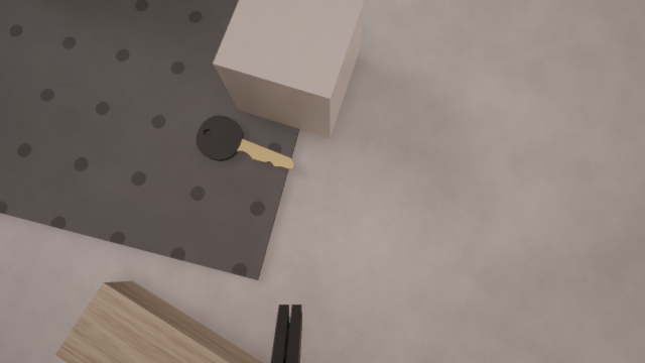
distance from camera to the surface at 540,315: 21.0 centimeters
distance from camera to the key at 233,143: 22.5 centimeters
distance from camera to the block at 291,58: 18.0 centimeters
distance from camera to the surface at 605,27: 24.3 centimeters
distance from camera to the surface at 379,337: 20.9 centimeters
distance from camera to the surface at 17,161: 22.8 centimeters
